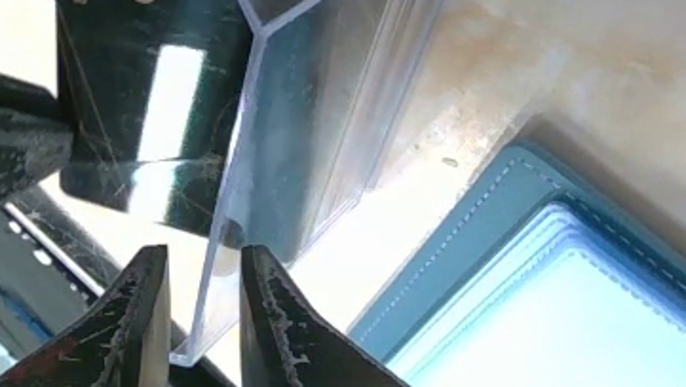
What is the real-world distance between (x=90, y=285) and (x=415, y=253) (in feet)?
0.58

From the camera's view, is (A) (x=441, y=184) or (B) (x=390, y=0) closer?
(B) (x=390, y=0)

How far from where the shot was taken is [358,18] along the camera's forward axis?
12.4 cm

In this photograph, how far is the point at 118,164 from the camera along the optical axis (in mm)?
154

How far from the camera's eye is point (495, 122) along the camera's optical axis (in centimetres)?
16.7

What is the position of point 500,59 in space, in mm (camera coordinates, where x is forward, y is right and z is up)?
(158, 29, 25)

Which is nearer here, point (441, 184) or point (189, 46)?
point (189, 46)

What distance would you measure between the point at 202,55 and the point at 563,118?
0.07 m

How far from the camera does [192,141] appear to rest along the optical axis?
14.4 cm

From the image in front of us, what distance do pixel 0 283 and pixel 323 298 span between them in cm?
21.9

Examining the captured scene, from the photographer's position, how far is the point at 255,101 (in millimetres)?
111

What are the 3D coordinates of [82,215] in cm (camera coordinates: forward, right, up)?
(30.1, -9.8, -0.8)

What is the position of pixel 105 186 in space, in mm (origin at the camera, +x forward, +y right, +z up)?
(159, -47, 1)

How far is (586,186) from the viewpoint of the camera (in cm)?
16.0

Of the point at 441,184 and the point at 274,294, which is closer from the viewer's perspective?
the point at 274,294

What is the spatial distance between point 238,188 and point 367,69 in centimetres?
3.4

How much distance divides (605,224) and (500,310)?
0.097ft

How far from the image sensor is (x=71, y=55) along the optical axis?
0.14 meters

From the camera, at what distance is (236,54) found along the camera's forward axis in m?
0.13

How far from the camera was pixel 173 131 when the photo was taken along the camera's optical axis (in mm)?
144

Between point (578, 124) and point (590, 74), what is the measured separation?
0.42 inches
